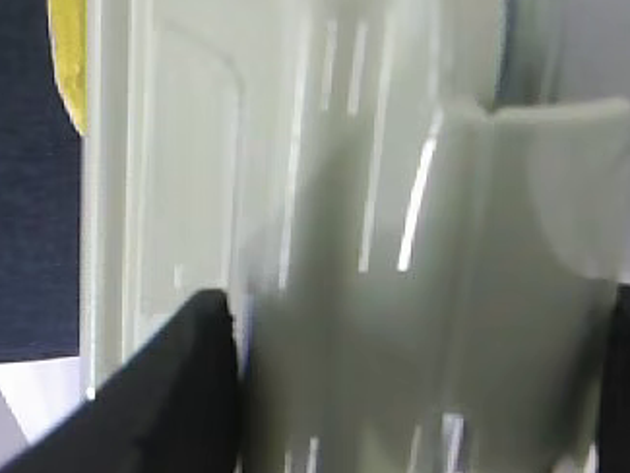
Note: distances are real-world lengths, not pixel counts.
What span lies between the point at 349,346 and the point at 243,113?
2.9 cm

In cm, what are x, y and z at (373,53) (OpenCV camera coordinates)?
(0.5, -1.7, 8.6)

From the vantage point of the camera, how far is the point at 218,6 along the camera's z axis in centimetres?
10.7

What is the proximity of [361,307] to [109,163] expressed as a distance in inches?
2.60

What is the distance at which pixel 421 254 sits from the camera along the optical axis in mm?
86

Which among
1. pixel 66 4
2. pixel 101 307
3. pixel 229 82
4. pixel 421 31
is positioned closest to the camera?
pixel 421 31

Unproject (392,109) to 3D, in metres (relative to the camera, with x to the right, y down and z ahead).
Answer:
(0.007, -0.011, 0.085)

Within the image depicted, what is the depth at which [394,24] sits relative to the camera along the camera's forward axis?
0.084m

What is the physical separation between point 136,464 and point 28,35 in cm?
26.7

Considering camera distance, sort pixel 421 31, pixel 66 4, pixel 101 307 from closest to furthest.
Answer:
1. pixel 421 31
2. pixel 101 307
3. pixel 66 4

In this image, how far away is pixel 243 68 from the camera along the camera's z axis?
104 millimetres

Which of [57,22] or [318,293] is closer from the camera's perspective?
[318,293]

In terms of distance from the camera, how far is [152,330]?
5.80 inches

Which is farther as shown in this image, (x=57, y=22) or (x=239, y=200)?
(x=57, y=22)

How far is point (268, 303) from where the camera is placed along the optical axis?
0.102m

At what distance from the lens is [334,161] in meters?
0.090

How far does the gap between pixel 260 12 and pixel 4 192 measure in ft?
0.848

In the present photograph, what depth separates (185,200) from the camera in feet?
0.417

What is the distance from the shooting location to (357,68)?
87mm

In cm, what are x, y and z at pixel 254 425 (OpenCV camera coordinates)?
(-0.7, 2.1, 11.1)

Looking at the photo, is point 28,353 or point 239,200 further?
point 28,353

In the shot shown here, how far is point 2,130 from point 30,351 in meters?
0.089
